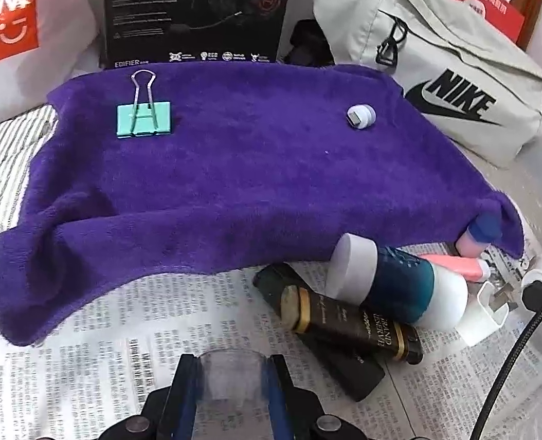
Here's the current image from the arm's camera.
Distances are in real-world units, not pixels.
range the spot at (107, 388) to the spot at (273, 130) = 22.5 centimetres
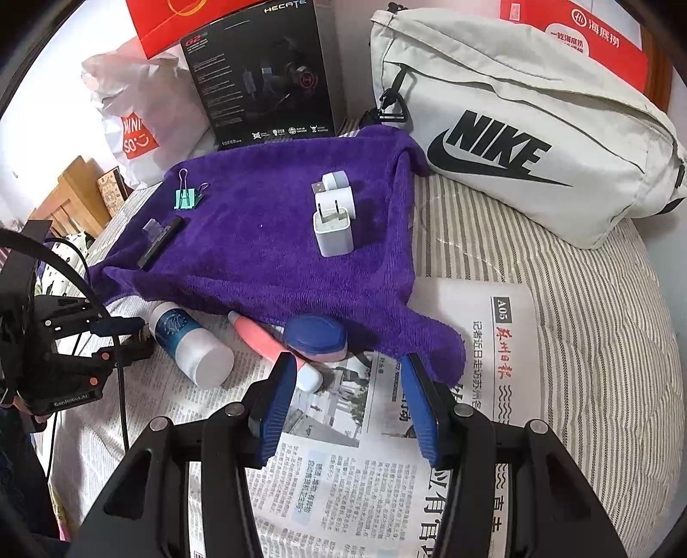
range the spot at (188, 271) to the spot at (433, 289) = 22.4 centimetres
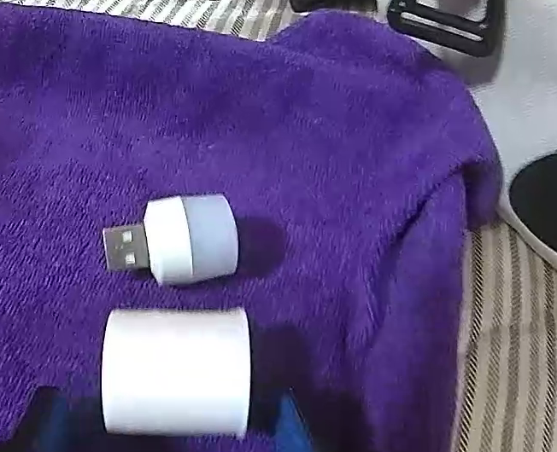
range the spot at (247, 264) to the spot at (317, 356) = 3.4 centimetres
